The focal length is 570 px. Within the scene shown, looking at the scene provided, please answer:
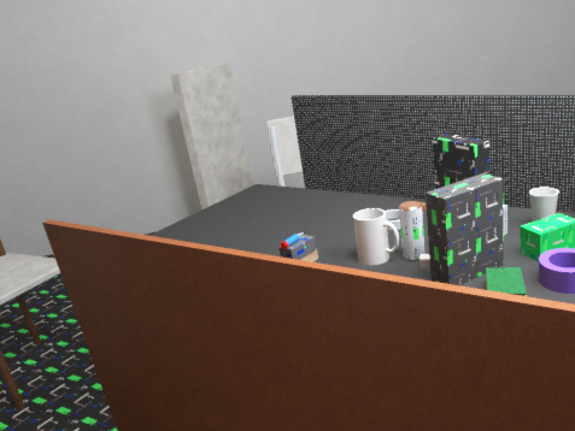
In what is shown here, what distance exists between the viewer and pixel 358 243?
1.327 m

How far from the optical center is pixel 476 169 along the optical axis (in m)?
1.422

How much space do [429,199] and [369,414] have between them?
44.3 centimetres

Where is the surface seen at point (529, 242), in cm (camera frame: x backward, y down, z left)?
(-120.9, 5.9, -54.4)

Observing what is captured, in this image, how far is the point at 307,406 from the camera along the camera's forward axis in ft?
3.868

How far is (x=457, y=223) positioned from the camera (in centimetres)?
111.2

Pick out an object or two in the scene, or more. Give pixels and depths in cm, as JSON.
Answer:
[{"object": "box", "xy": [549, 235], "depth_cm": 118.0}]

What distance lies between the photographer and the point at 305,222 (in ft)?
5.439

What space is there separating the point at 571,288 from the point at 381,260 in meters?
0.438

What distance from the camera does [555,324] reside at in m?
0.772

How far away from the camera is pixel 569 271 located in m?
1.042

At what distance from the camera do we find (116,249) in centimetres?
137.1

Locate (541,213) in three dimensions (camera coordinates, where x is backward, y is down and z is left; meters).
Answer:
(-1.325, -0.007, -0.627)

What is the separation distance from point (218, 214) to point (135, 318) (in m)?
0.489
